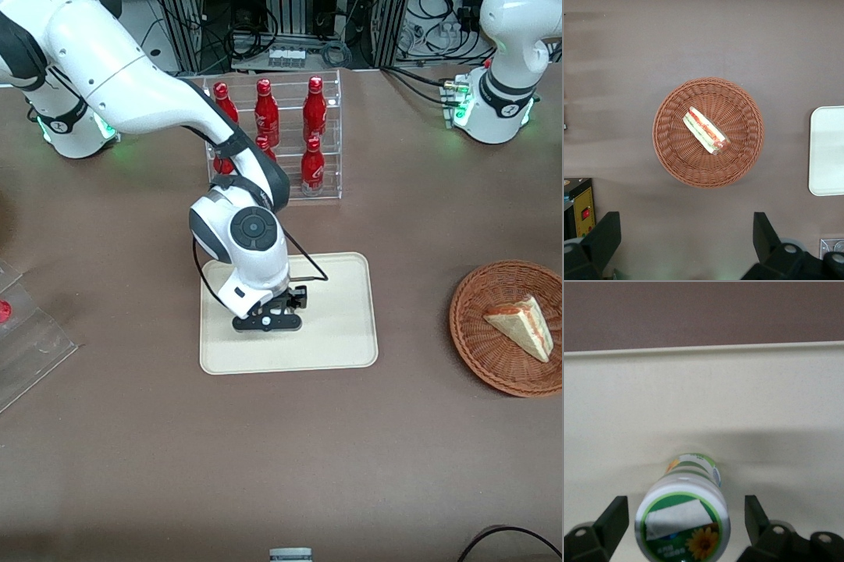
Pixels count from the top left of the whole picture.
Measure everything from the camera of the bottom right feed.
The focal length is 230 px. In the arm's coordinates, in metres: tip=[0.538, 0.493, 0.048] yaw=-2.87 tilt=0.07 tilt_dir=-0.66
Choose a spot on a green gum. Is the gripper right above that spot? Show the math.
Green gum: at (685, 514)
Spot straight below the gripper: (687, 499)
Gap right in the image ≈ 0.004 m
Gap up in the image ≈ 0.005 m (measured in the arm's xy plane; from this camera angle, the point appears below the landing spot)
Image right, in the arm's axes = (cos(yaw), sin(yaw)) = (cos(-2.87), sin(-2.87)) = (-0.963, -0.268)
Image up, in the arm's axes = (-sin(yaw), cos(yaw)) = (0.268, -0.963)
Move = gap right × image right + gap up × image up = 0.004 × (-0.963, -0.268) + 0.005 × (0.268, -0.963) = (-0.003, -0.006) m
Target = tip + move = (0.538, 0.493) + (-0.003, -0.006) = (0.535, 0.487) m
Length of the move = √((-0.003)² + (-0.006)²) = 0.007 m
Lined up (within 0.02 m)? 0.007 < 0.02, so yes
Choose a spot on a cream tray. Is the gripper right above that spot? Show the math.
Cream tray: at (774, 399)
Spot straight below the gripper: (687, 499)
Gap right in the image ≈ 0.074 m
Gap up in the image ≈ 0.068 m
Image right, in the arm's axes = (cos(yaw), sin(yaw)) = (cos(-2.87), sin(-2.87)) = (-0.963, -0.268)
Image up, in the arm's axes = (-sin(yaw), cos(yaw)) = (0.268, -0.963)
Move = gap right × image right + gap up × image up = 0.074 × (-0.963, -0.268) + 0.068 × (0.268, -0.963) = (-0.053, -0.085) m
Target = tip + move = (0.538, 0.493) + (-0.053, -0.085) = (0.485, 0.408) m
Length of the move = √((-0.053)² + (-0.085)²) = 0.100 m
Lined up (within 0.02 m)? 0.100 ≥ 0.02, so no
